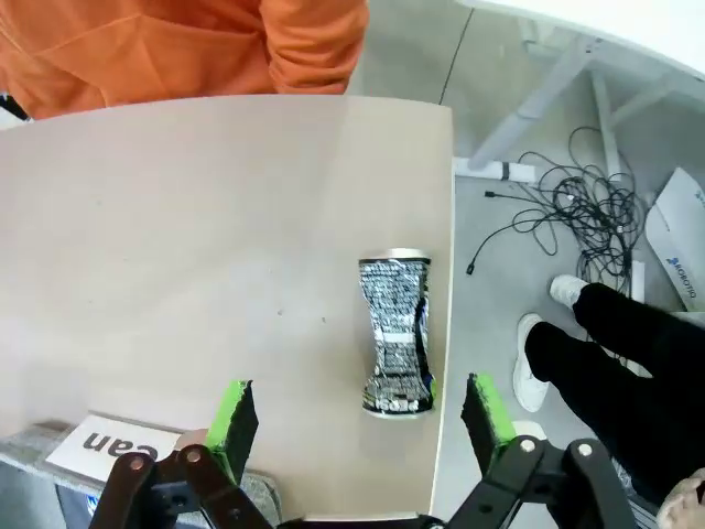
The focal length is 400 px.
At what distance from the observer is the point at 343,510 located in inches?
11.21

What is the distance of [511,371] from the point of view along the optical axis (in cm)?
112.5

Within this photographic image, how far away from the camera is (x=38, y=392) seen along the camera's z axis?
0.291 m

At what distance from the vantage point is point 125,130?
31.0cm

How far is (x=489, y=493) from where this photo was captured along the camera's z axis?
7.7cm

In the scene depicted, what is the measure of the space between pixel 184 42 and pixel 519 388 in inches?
46.65

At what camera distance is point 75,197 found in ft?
1.002

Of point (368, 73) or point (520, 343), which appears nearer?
point (520, 343)

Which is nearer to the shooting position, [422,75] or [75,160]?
[75,160]

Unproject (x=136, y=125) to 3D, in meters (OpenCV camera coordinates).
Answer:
(-0.200, -0.135, 0.311)

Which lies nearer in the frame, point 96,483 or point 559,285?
point 96,483

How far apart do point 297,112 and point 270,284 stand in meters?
0.144

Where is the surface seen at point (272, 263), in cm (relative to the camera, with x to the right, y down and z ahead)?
(-6.2, -0.6, 30.1)

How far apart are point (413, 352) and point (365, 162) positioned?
0.153 meters

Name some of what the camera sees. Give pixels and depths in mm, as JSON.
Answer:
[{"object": "crushed silver can", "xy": [397, 336], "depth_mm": 256}]

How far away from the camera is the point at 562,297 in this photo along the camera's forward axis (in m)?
1.086

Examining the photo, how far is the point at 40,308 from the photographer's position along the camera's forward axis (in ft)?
0.975

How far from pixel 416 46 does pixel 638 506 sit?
1727 mm
